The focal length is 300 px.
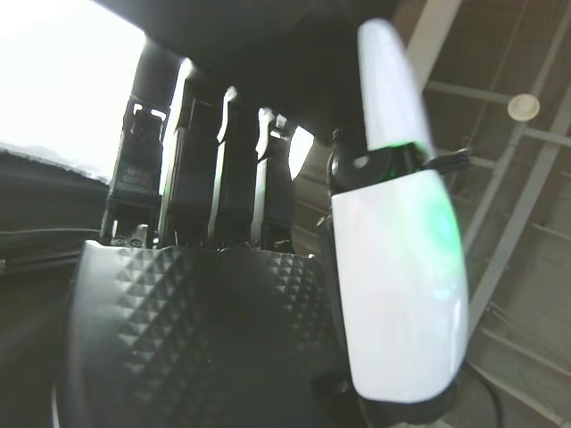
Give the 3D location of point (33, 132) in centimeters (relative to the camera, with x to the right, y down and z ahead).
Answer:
(-29.3, -11.5, 32.3)

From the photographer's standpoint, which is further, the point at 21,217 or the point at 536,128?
the point at 536,128

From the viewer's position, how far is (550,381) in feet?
6.333

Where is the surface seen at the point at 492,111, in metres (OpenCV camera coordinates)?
(1.406, -0.872, 2.069)

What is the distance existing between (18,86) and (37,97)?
2.0 centimetres

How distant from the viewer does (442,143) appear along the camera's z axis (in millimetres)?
2215

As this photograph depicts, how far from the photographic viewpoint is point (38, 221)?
0.384 m

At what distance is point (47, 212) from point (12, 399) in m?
0.238

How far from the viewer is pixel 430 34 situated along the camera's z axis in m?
1.792

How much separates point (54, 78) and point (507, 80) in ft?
8.980

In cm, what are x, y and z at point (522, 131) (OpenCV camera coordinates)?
(132.8, -60.3, 169.4)

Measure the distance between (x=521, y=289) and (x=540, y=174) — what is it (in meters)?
0.785

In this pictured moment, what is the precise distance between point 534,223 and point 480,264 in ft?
1.464

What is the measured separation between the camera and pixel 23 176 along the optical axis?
0.346 metres

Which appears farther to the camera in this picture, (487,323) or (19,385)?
(487,323)

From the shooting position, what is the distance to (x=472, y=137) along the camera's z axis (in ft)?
6.931

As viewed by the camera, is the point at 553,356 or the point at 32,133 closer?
the point at 32,133

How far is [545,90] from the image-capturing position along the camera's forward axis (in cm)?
177.6

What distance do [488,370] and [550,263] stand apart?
861 millimetres

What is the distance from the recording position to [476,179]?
2122mm

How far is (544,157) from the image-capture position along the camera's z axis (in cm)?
177.7
